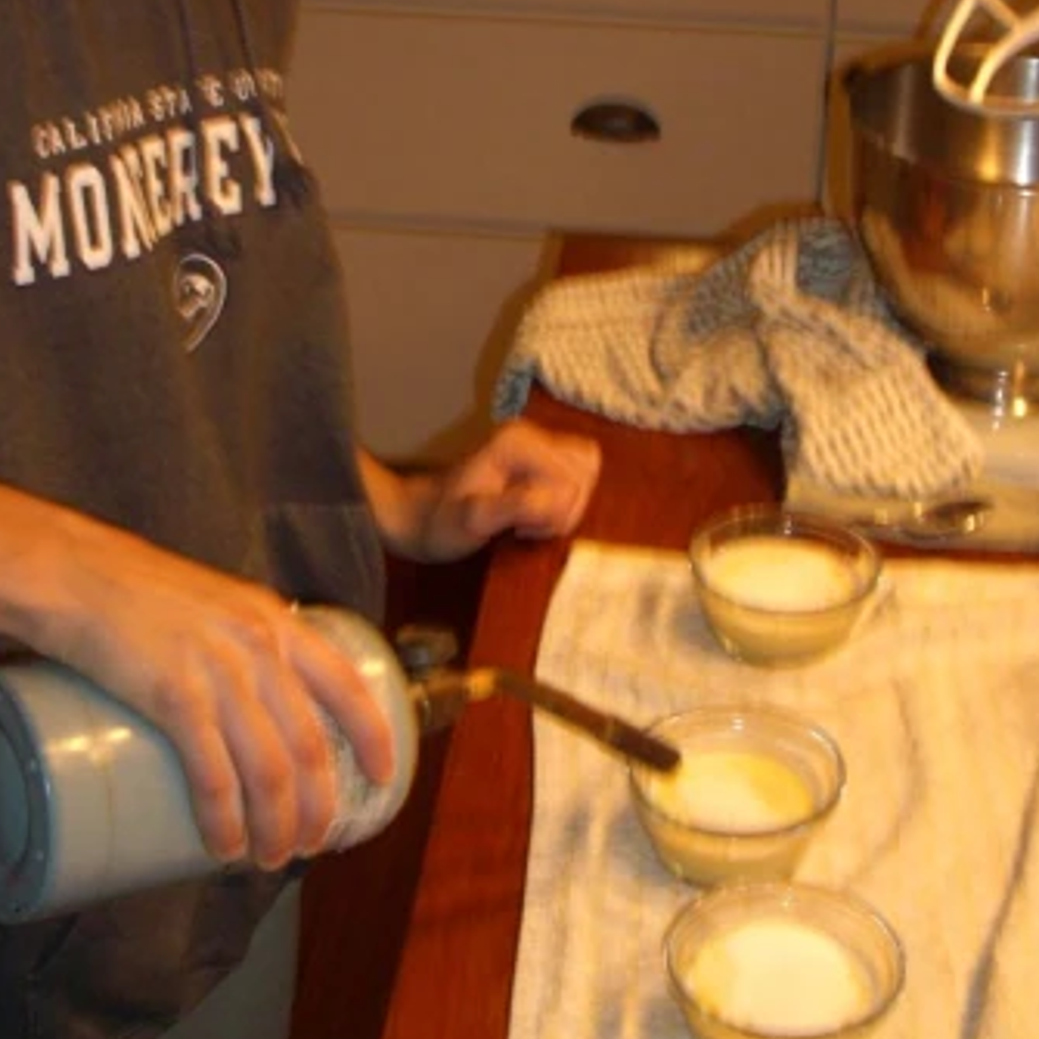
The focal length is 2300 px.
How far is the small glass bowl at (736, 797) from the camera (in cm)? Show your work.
Endpoints: (629, 780), (846, 780)
True size ≈ 9.4 cm
Size in pixels = 846 - 629 = 217 px
Distance = focal length · true size / size in pixels = 2300 · 9.4 / 217 = 99.6 cm
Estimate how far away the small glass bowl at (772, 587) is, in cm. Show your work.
Endpoints: (690, 568), (880, 568)
True size ≈ 9.5 cm
Size in pixels = 880 - 690 = 190 px
Distance = focal length · true size / size in pixels = 2300 · 9.5 / 190 = 115.0 cm
